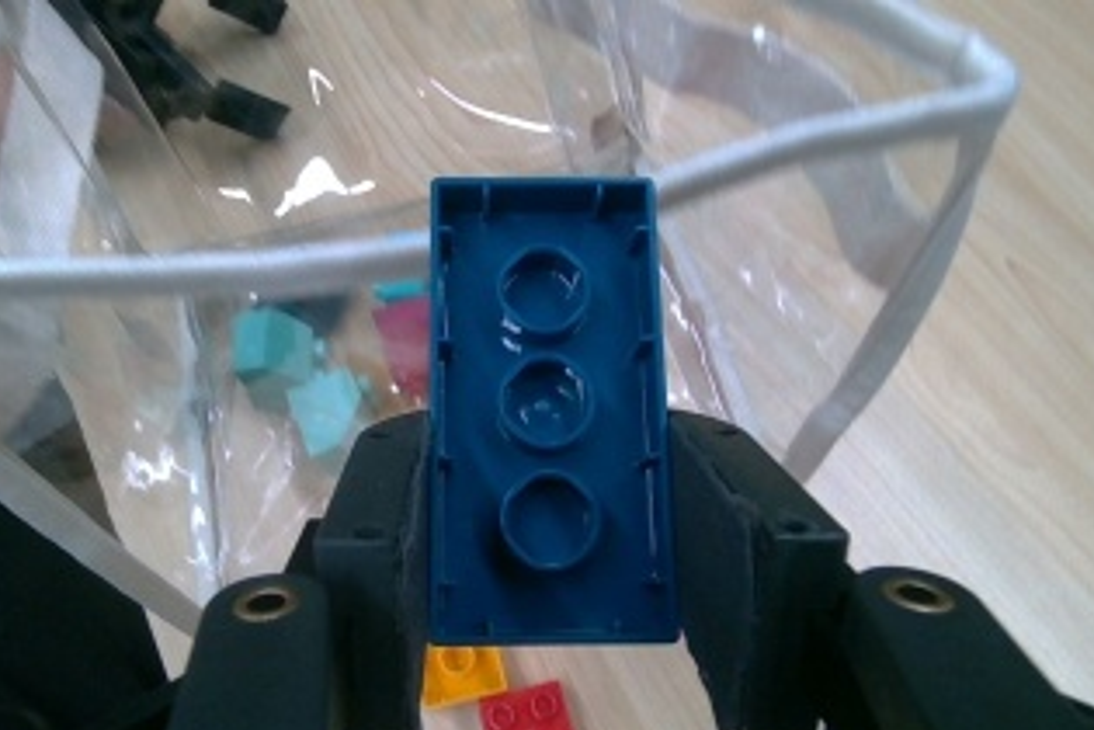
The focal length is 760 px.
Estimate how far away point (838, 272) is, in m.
0.35
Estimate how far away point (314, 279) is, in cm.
13.2
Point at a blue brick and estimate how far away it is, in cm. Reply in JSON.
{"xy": [550, 460], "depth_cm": 10.5}
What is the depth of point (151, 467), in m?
0.34
